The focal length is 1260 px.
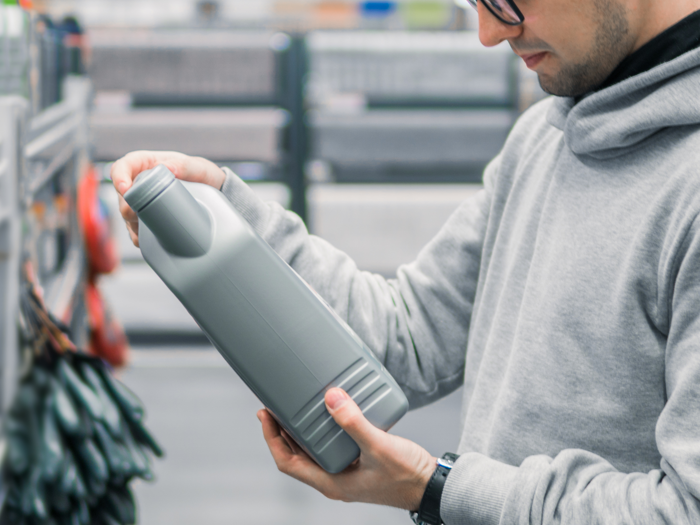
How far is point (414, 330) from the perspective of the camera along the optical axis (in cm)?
164

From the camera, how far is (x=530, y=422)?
51.8 inches

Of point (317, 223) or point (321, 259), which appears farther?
point (317, 223)

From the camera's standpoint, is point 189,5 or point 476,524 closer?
point 476,524

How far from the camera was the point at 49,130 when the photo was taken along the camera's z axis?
351 centimetres

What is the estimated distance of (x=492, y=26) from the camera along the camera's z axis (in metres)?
1.29

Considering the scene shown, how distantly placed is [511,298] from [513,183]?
16 centimetres

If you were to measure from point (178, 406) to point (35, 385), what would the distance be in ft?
12.3

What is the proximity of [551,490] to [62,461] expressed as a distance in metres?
1.17

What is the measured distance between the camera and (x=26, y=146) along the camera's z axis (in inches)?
111

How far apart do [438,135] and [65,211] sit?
10.5 ft

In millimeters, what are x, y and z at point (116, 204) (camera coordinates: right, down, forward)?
(-1091, -274, 5903)

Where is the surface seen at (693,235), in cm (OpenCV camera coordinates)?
(31, -2, 115)

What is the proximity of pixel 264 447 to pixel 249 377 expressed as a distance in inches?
156

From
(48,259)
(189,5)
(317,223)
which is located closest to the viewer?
(48,259)

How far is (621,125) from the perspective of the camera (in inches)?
49.5

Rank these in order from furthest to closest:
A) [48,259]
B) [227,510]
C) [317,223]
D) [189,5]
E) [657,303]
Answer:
[189,5] → [317,223] → [227,510] → [48,259] → [657,303]

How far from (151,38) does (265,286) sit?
20.5 feet

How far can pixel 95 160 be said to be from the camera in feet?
23.4

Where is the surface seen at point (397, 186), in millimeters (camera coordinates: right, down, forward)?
(278, -446, 7402)

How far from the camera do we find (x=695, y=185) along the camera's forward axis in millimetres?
1173

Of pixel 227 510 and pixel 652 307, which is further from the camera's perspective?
pixel 227 510

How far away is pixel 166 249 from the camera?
1295 mm
